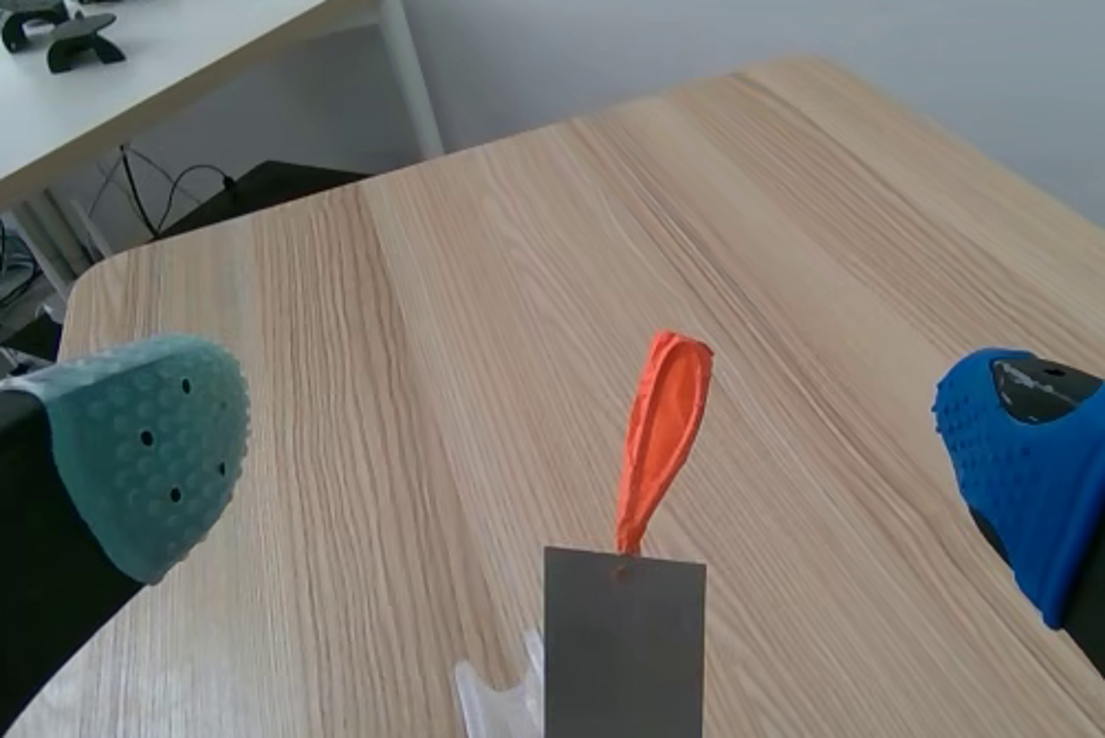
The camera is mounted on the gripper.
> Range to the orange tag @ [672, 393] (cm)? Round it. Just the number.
22
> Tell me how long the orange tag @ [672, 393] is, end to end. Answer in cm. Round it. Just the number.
6
